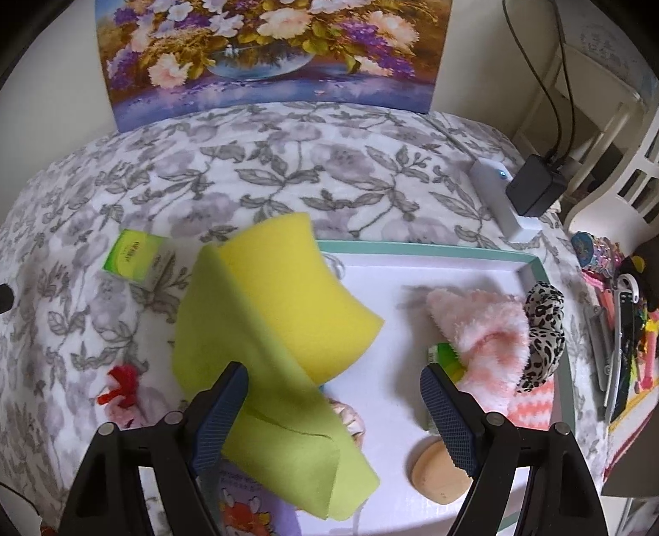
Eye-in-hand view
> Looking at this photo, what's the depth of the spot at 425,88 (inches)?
13.2 in
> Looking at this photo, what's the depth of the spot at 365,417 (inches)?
6.0 in
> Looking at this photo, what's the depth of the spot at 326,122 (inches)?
12.9 in
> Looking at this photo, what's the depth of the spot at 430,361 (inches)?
6.5 in
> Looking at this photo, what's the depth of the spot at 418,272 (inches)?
8.3 in
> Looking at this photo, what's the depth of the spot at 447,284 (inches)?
8.2 in
